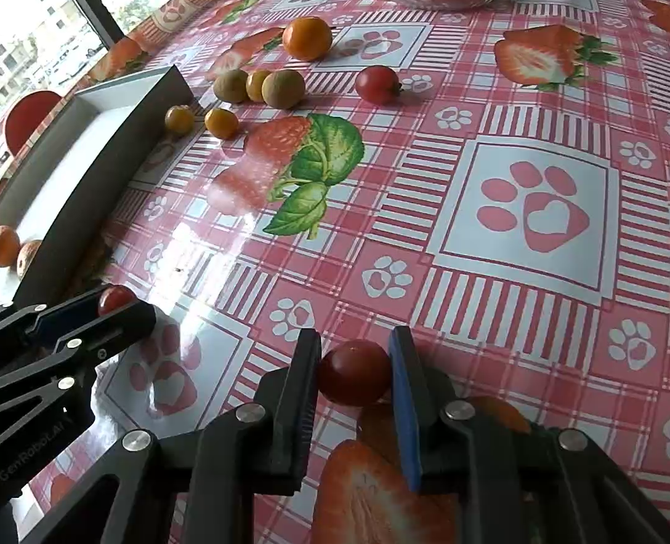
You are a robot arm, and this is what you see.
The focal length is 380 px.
Q1. Range to pixel 224,167 in cm? Digits only.
A1. 21.1

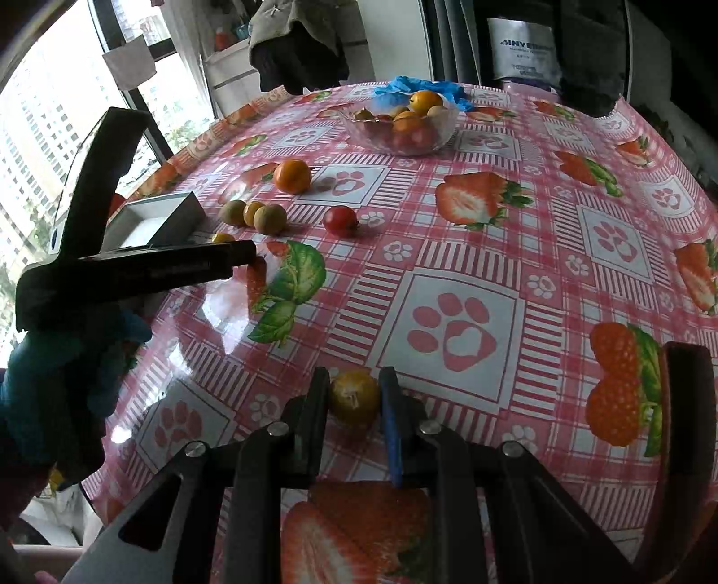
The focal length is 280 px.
Q2. Range to pixel 302,457 in cm? Digits only.
A2. 7.0

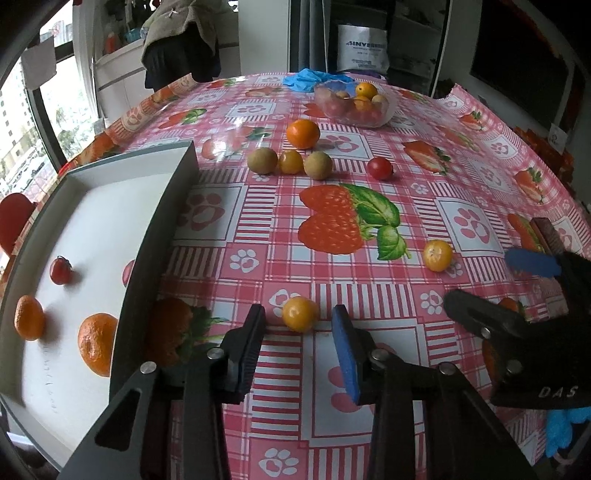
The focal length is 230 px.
Q3. Range to pixel 184,171 in cm? Digits only.
A3. 17.0

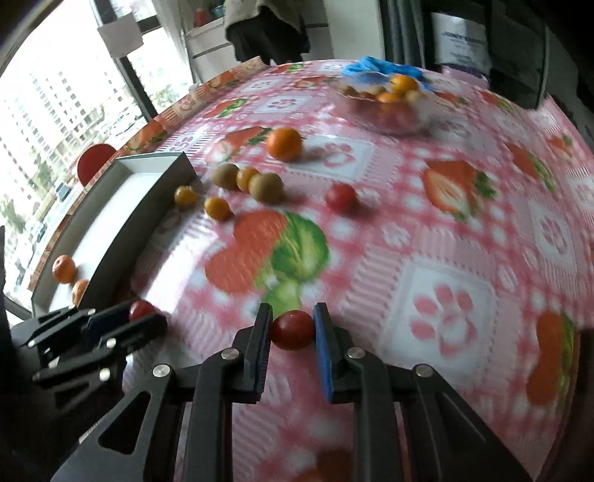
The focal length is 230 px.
Q4. Range to pixel 115,356 in cm? Digits only.
A4. 8.8

